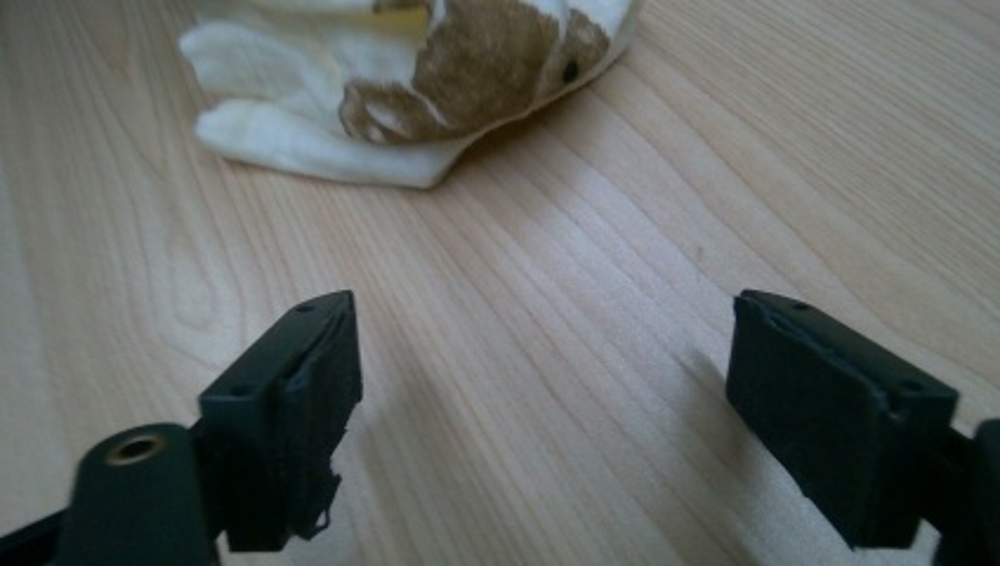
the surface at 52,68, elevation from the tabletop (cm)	0.0
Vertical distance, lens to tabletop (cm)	10.6
